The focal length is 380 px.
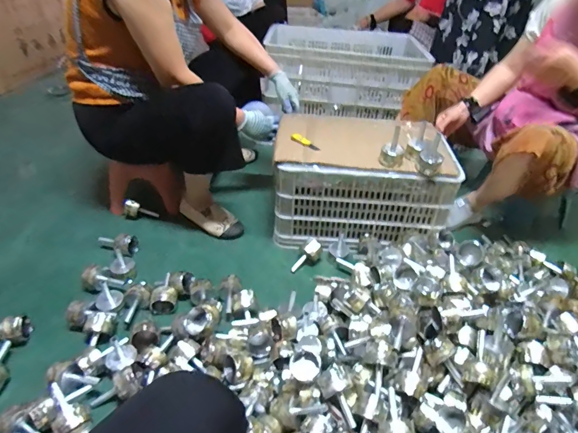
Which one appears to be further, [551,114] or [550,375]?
[551,114]

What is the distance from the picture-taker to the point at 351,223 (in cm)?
112.9

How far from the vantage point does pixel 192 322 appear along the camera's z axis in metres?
0.88

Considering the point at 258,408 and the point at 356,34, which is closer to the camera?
the point at 258,408

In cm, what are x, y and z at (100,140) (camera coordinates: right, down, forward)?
(-54.1, -21.7, 111.1)

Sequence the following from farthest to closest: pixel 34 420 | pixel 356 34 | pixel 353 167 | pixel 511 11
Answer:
1. pixel 356 34
2. pixel 511 11
3. pixel 353 167
4. pixel 34 420

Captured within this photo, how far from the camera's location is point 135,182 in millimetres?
1261

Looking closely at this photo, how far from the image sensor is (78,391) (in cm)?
78.2

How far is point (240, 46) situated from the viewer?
129.1 centimetres

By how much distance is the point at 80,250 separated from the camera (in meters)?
1.16

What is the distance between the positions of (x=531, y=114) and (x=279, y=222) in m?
0.85

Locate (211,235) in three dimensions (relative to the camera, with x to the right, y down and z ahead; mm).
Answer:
(-248, 62, 1234)

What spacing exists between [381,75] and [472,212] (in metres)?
0.67

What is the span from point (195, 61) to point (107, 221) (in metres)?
0.61

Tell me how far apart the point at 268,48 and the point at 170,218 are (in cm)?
78.0

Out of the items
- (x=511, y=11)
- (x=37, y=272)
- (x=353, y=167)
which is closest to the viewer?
(x=353, y=167)

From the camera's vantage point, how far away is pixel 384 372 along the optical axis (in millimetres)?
780

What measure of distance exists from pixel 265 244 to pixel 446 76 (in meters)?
0.89

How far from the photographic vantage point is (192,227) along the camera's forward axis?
1260 millimetres

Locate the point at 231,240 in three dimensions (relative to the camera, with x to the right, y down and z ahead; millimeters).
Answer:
(-182, 75, 1208)

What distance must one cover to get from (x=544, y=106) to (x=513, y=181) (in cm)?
27.6

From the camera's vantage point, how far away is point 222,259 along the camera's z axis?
3.890ft

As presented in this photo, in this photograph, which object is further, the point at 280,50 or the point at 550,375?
the point at 280,50
